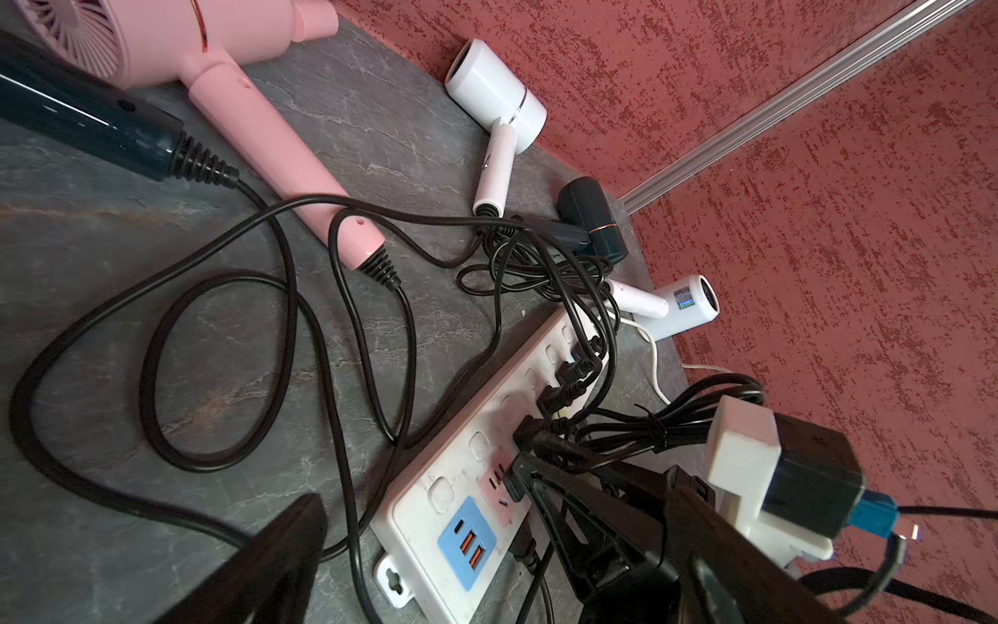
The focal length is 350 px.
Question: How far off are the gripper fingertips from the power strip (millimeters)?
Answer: 128 mm.

